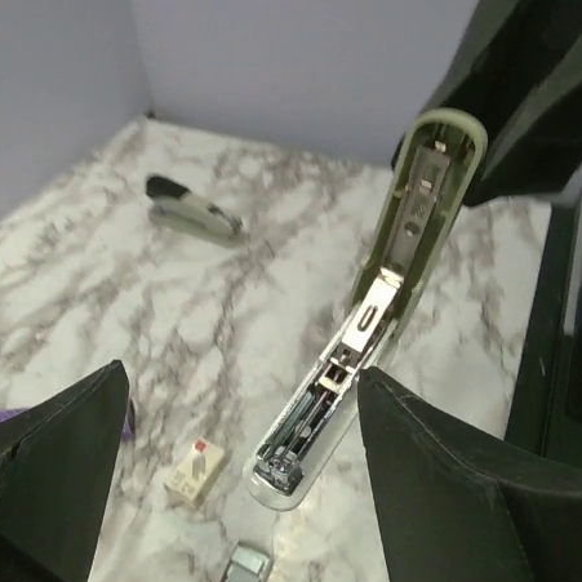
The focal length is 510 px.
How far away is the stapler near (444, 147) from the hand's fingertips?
~118 millimetres

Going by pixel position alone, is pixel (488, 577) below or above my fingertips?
below

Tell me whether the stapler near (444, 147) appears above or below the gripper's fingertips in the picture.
above

